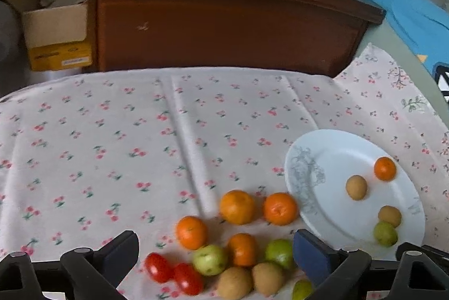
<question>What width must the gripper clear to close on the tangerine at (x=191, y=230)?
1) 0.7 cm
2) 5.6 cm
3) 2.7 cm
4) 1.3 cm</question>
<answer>3</answer>
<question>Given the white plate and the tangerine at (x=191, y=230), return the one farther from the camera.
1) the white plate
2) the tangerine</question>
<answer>1</answer>
